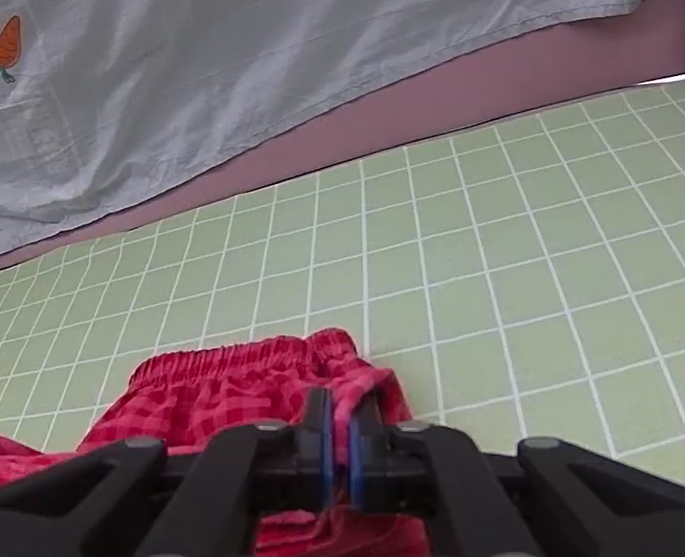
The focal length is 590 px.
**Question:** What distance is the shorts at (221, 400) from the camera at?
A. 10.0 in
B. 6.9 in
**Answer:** A. 10.0 in

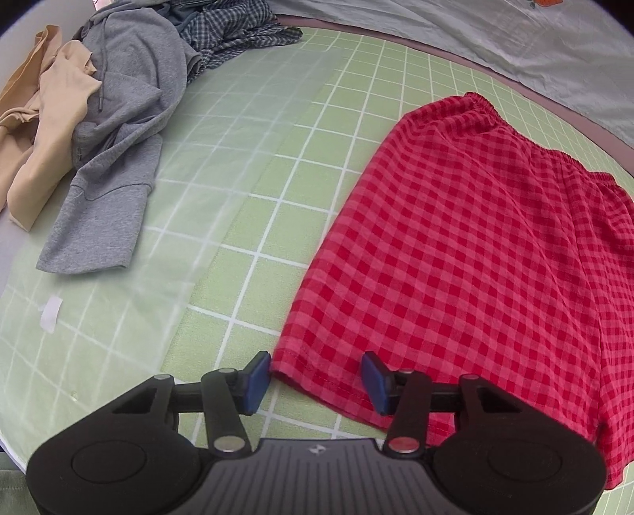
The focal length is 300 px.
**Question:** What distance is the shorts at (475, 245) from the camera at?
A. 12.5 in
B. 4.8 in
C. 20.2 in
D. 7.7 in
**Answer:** D. 7.7 in

